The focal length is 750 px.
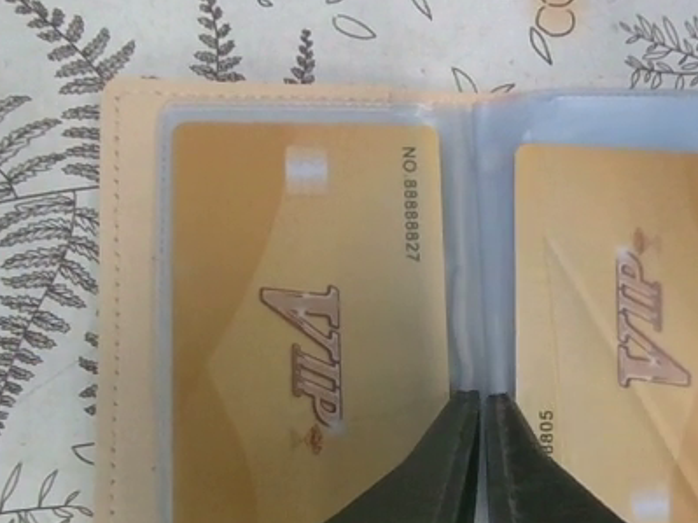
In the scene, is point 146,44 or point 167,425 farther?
point 146,44

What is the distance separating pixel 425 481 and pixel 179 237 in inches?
3.30

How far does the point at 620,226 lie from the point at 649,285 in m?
0.014

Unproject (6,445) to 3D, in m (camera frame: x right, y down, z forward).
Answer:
(-0.067, 0.037, 0.162)

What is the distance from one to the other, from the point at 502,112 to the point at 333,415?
0.074 m

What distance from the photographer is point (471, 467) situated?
10.5cm

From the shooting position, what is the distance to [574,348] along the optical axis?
14.8cm

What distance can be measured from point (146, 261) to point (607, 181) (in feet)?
0.323

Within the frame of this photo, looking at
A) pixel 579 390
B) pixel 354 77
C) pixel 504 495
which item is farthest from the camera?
pixel 354 77

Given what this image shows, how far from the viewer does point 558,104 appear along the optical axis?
161 millimetres

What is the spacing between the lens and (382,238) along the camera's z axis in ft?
0.514

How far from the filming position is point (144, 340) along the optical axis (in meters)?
0.164

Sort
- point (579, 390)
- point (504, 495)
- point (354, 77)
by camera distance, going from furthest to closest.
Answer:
point (354, 77) > point (579, 390) > point (504, 495)

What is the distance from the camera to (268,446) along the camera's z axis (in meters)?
0.150

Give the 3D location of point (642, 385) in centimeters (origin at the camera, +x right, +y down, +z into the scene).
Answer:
(6.0, 2.5, 14.6)

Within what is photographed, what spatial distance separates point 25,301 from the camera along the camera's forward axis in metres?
0.167

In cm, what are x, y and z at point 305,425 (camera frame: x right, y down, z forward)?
(-0.8, 3.3, 15.1)

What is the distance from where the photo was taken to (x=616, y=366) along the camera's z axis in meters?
0.147

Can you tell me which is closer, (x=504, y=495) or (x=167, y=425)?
(x=504, y=495)

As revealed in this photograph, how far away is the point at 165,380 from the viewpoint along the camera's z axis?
0.155 m

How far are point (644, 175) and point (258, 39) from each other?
0.090 meters

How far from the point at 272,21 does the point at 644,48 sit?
0.280ft

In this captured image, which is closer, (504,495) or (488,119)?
(504,495)
